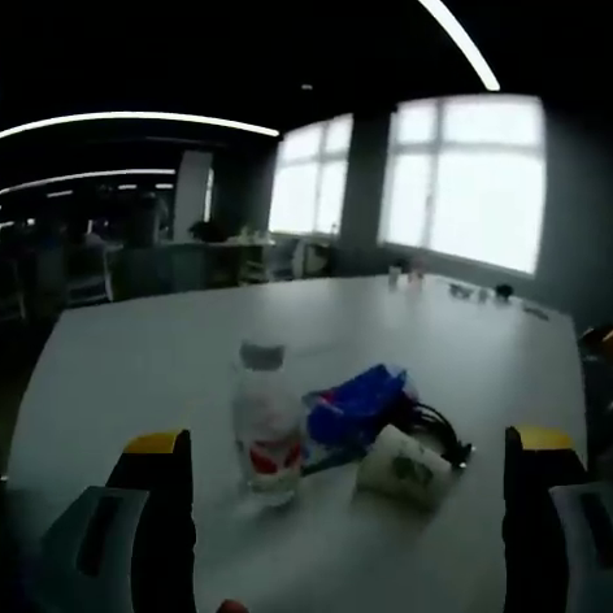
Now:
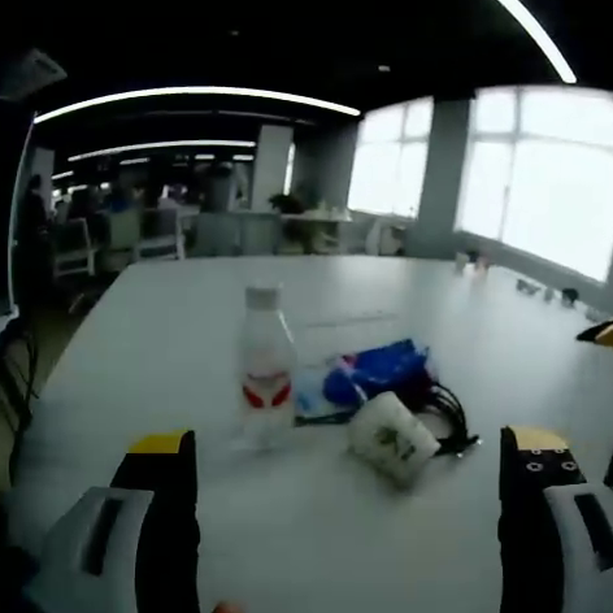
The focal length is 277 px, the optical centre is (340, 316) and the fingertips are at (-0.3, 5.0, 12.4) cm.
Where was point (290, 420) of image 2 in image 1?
[298, 474]
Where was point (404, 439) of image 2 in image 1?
[419, 466]
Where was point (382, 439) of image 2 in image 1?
[398, 471]
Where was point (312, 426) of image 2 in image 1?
[317, 473]
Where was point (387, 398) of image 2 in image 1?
[389, 430]
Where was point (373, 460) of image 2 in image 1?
[392, 492]
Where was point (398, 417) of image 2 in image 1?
[405, 446]
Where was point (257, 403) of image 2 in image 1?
[270, 468]
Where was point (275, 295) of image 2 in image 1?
[279, 352]
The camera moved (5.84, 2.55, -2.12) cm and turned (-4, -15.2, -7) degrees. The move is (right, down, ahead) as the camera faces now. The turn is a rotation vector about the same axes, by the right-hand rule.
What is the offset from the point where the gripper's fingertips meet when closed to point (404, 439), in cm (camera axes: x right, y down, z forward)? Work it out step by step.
In image 1: (419, 466)
Lens distortion: large, but it has little effect on this depth
With the camera's turn undone = (419, 466) rotated by (4, 15.2, 7) degrees = (482, 470)
Disparity in x = 482 - 404 = 78 px
Pixels from centre = 482 - 340 = 142 px
Depth = (focal length * move right - pixels from centre * move ahead) / disparity = (277 * 5.84 - 142 * (-2.12)) / 78 = (1617.68 - (-301.04)) / 78 = 1918.72 / 78 = 24.6 cm
Right of the camera ≈ 6.2 cm
Down from the camera ≈ 12.1 cm
From the fingertips = (right, down, depth) - fingertips = (6.2, 12.1, 24.6) - (-0.3, 5.0, 12.4) = (6.5, 7.1, 12.2) cm
Is that point where the fingertips would close? no
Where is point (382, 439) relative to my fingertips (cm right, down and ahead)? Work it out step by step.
In image 1: (398, 471)
Lens distortion: large, but it has little effect on this depth
With the camera's turn undone = (398, 471) rotated by (4, 15.2, 7) degrees = (457, 469)
Disparity in x = 457 - 382 = 75 px
Pixels from centre = 457 - 340 = 117 px
Depth = (focal length * move right - pixels from centre * move ahead) / disparity = (277 * 5.84 - 117 * (-2.12)) / 75 = (1617.68 - (-248.04)) / 75 = 1865.72 / 75 = 24.9 cm
Right of the camera ≈ 4.1 cm
Down from the camera ≈ 12.1 cm
From the fingertips = (right, down, depth) - fingertips = (4.1, 12.1, 24.9) - (-0.3, 5.0, 12.4) = (4.4, 7.1, 12.5) cm
Is that point where the fingertips would close? no
